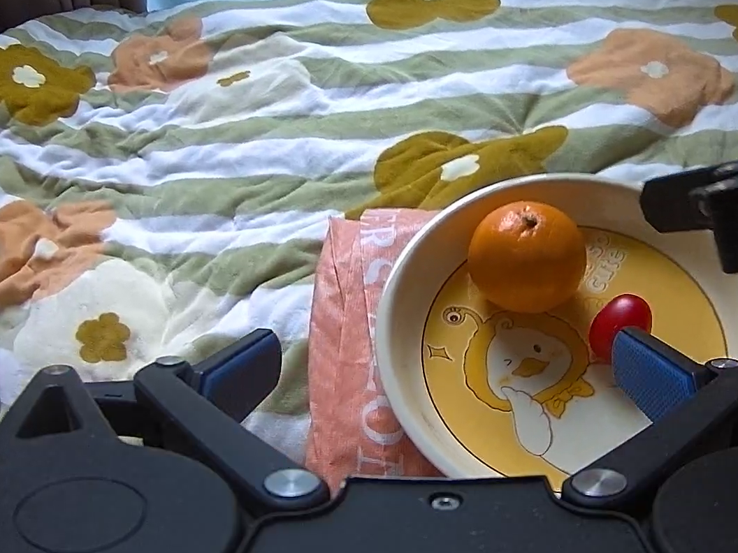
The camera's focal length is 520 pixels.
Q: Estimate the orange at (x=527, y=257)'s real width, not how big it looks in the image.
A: My estimate is 6 centimetres.
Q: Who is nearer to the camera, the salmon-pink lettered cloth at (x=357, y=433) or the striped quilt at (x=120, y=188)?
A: The nearer one is the salmon-pink lettered cloth.
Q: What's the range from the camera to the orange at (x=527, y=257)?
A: Roughly 25 centimetres from the viewpoint.
